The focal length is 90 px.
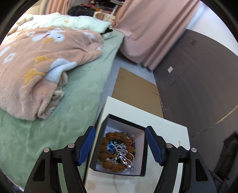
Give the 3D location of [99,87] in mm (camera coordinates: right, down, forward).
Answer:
(-67, -53, 301)

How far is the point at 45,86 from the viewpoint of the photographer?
0.16 metres

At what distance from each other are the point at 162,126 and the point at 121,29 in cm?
141.6

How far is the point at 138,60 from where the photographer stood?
1.44 metres

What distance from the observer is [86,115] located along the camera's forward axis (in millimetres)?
227

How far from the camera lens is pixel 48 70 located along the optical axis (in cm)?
16.7

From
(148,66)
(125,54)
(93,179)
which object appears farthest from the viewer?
(148,66)

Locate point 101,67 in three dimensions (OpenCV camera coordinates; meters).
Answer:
(-0.078, -0.157, 0.373)

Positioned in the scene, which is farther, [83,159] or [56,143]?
[56,143]

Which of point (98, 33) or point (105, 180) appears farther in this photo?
point (98, 33)

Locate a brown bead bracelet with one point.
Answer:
(107, 148)

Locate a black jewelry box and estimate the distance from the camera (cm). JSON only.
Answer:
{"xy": [143, 150], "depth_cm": 18.3}

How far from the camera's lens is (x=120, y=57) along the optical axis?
1460 millimetres

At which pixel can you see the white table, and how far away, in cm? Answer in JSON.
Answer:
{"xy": [168, 127], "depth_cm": 32.7}

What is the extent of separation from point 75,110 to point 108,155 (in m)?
0.14

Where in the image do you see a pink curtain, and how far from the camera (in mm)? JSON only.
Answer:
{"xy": [148, 30], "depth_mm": 992}

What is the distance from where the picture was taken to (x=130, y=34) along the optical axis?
109.8cm

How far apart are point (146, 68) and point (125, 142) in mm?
1722

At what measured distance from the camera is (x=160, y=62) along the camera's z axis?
1488 mm

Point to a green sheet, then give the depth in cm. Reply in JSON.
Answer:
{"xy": [71, 104], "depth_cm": 22.1}

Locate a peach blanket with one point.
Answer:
(37, 67)

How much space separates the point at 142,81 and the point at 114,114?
114.5 centimetres

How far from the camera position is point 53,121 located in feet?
0.57
